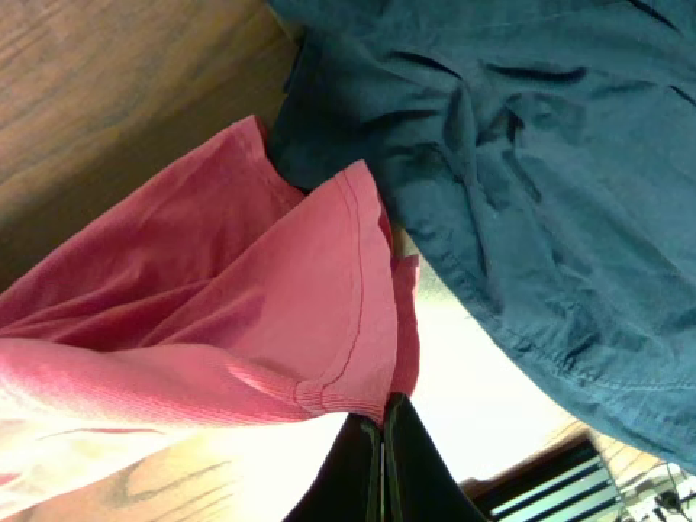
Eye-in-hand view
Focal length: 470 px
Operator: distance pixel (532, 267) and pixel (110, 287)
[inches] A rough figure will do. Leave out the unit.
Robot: 11
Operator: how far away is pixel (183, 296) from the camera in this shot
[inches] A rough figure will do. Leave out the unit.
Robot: 12
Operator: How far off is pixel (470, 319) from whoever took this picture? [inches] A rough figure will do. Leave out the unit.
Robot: 14
